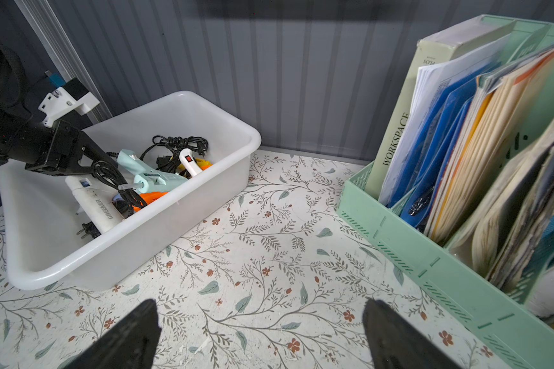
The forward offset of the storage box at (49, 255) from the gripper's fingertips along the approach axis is 16.8 centimeters.
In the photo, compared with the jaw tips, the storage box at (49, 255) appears higher.
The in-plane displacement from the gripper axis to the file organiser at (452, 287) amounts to 25.6 centimeters right and 15.7 centimeters down.
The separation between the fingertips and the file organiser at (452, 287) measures 33.4 centimeters.
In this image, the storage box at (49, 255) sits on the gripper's left.
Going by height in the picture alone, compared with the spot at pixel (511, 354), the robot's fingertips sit higher.
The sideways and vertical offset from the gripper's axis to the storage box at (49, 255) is 30.8 centimeters left and 12.7 centimeters down.
